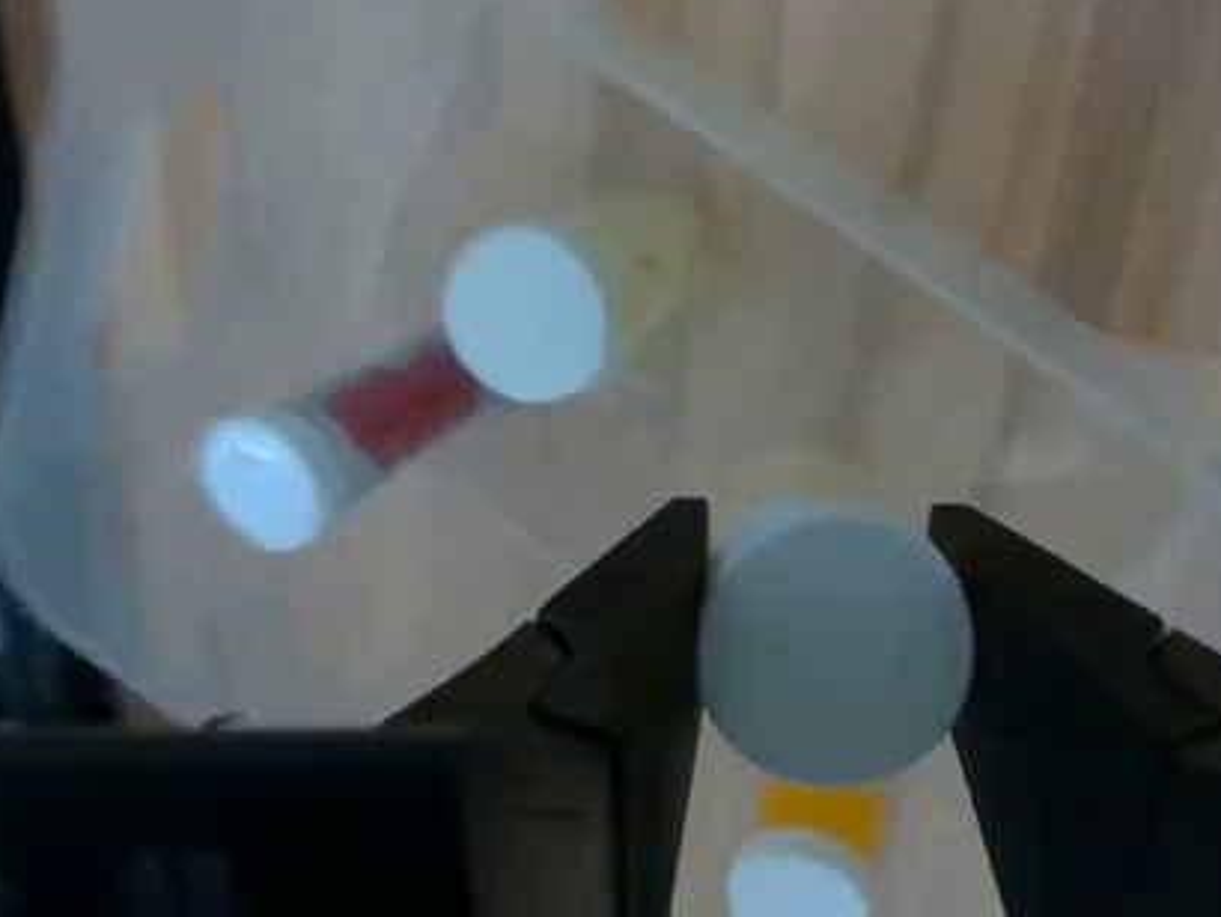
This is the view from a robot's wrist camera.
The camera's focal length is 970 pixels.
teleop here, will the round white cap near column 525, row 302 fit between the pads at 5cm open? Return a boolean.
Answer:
True
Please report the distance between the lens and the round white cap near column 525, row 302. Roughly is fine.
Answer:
Approximately 5in
